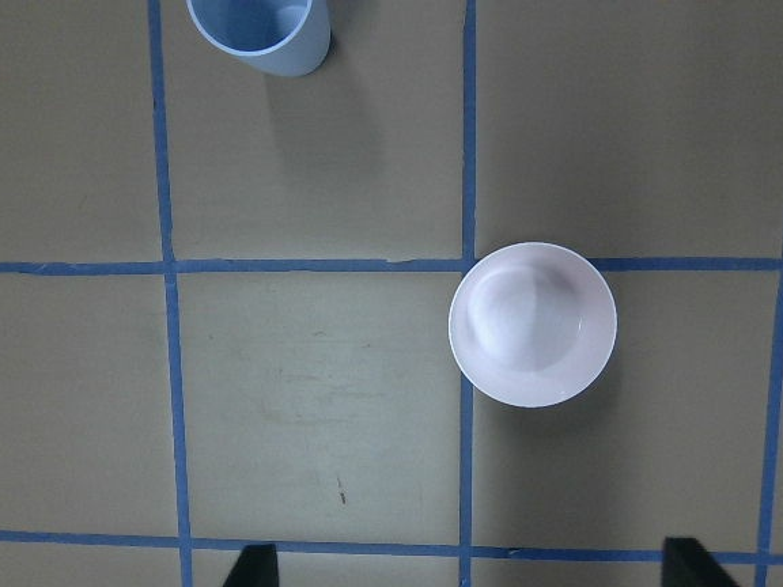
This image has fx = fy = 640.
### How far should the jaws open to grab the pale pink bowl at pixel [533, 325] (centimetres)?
about 11.9 cm

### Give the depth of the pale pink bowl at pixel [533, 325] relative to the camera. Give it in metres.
about 0.490 m

